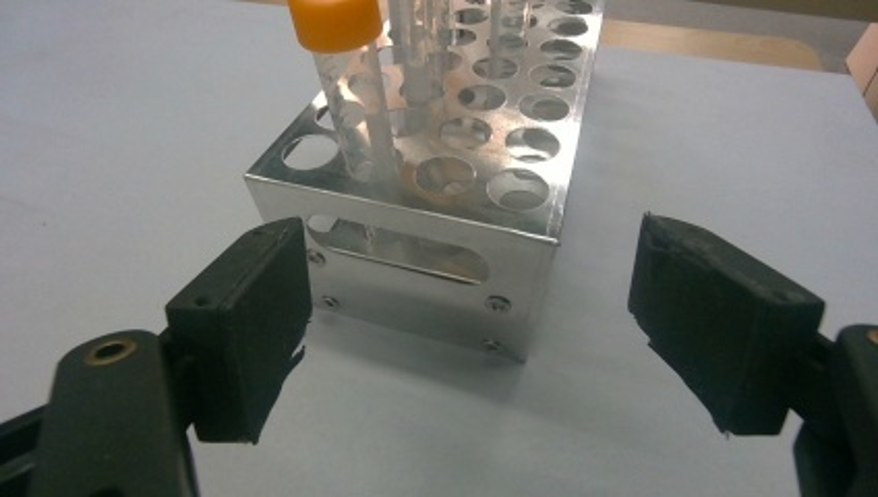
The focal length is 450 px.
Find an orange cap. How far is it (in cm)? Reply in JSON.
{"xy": [334, 23], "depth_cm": 10.2}
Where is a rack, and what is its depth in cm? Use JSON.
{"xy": [435, 197], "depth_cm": 13.5}
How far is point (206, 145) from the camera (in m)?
0.279
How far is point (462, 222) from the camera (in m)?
0.129
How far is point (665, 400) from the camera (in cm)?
16.6
